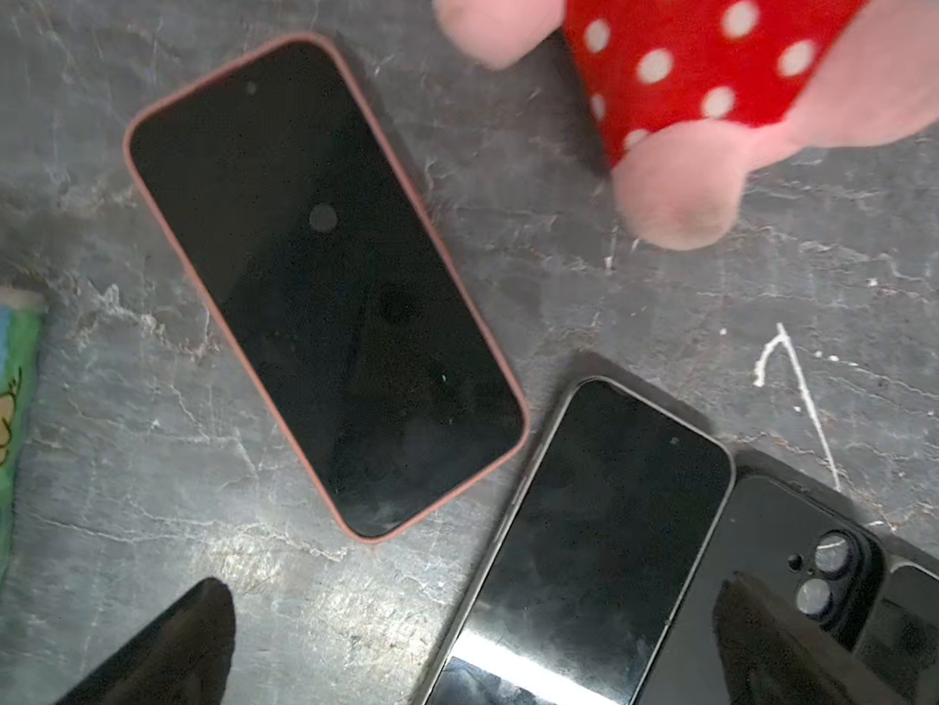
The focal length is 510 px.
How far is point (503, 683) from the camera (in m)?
0.185
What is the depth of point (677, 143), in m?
0.143
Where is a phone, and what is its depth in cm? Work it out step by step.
Pixel: (326, 286)
Opposite edges: (233, 343), (430, 232)
Span in the image = sqrt((430 - 233)^2 + (343 - 232)^2) = 226 px
Actual span ≈ 7.3 cm
Distance from the camera = focal length * actual span / span in the image = 510 * 7.3 / 226 = 16.5 cm
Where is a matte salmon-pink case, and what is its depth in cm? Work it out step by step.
Pixel: (456, 482)
Opposite edges: (232, 344), (432, 230)
Span in the image = sqrt((432 - 232)^2 + (344 - 230)^2) = 230 px
Actual span ≈ 7.5 cm
Distance from the camera = focal length * actual span / span in the image = 510 * 7.5 / 230 = 16.6 cm
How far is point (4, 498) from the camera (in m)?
0.154
